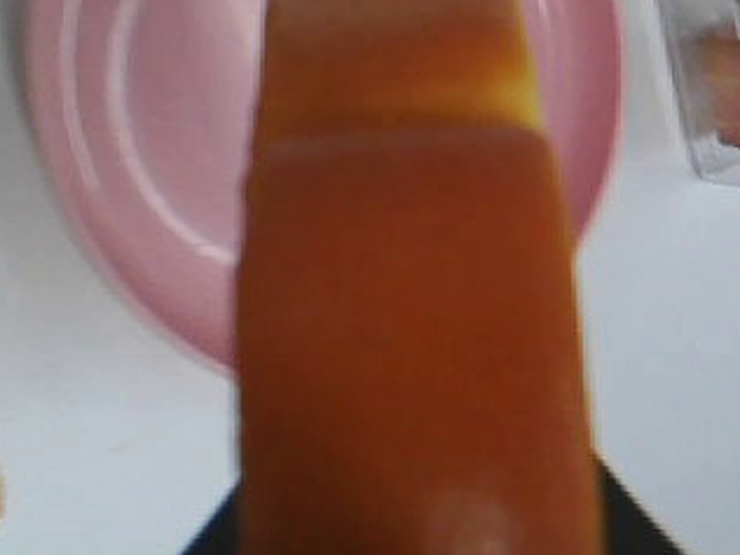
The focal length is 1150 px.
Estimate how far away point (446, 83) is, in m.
0.077
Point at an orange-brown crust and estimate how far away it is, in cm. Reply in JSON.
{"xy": [406, 380], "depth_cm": 6.3}
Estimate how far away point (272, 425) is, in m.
0.063
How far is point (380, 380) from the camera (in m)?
0.063
